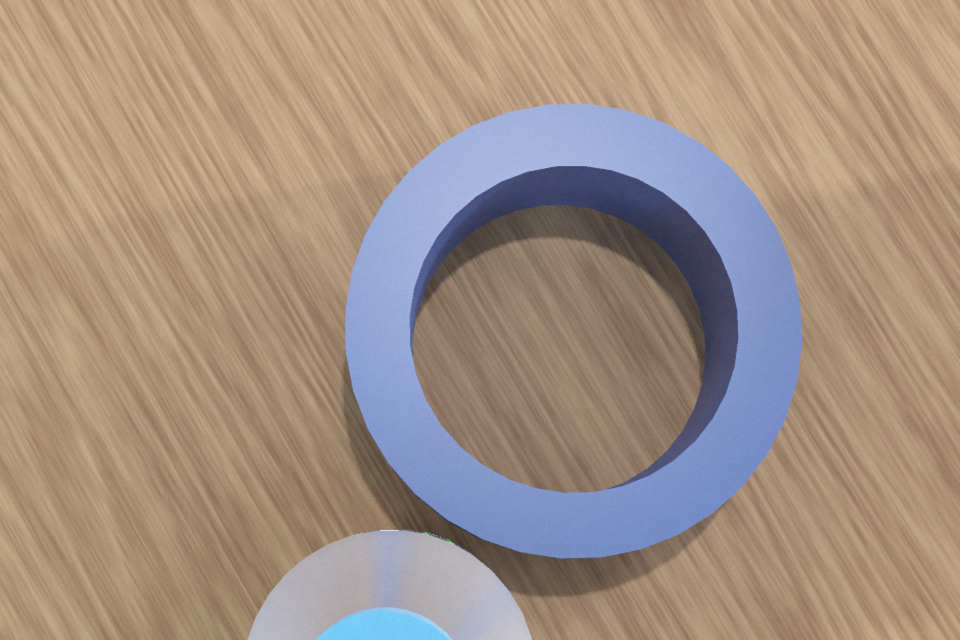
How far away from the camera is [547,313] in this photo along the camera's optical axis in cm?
43.4

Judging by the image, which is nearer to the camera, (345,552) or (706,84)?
(345,552)

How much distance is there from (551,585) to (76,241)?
0.151 meters

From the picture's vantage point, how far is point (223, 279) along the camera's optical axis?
0.433m

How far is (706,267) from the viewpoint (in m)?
0.408

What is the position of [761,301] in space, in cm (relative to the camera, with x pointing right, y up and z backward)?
(6.5, 0.4, -38.7)

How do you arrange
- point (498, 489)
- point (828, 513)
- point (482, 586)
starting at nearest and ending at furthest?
point (482, 586) < point (498, 489) < point (828, 513)

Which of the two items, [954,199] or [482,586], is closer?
[482,586]

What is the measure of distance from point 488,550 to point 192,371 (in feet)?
0.291

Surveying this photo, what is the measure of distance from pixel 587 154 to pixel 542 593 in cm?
11.4

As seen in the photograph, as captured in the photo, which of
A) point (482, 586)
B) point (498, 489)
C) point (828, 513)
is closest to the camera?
point (482, 586)

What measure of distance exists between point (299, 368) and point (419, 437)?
2.40 inches

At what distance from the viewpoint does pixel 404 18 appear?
1.454 feet

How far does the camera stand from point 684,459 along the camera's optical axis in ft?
1.255

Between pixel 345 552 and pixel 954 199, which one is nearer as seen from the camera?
pixel 345 552

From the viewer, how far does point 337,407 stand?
1.411 ft

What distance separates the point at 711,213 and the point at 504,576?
0.108 m

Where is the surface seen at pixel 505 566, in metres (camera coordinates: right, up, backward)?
(0.006, -0.063, -0.426)

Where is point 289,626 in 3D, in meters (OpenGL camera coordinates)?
(-0.035, -0.056, -0.304)

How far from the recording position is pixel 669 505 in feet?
1.250

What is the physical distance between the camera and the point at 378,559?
31.0 centimetres

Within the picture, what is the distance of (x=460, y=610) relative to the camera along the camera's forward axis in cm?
30.2

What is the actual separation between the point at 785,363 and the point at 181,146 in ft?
0.546
